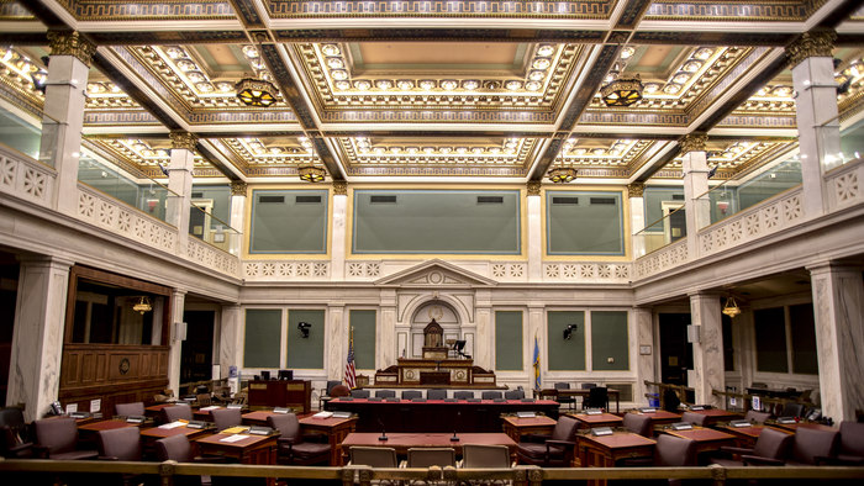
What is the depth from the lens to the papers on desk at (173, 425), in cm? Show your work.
Opposite edges: (158, 427), (187, 422)
Actual size parallel to the image plane ~ 42.6 cm
Apparent size = sqrt((187 - 158)**2 + (427 - 422)**2) = 29 px
Focal length ~ 560 px
Depth = focal length * actual size / apparent size = 560 * 42.6 / 29 = 822.6 cm
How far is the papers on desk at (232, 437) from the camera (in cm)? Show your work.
Opposite edges: (219, 441), (248, 434)
Actual size parallel to the image plane ~ 38.3 cm
Apparent size = sqrt((248 - 219)**2 + (441 - 434)**2) = 30 px
Depth = focal length * actual size / apparent size = 560 * 38.3 / 30 = 714.9 cm
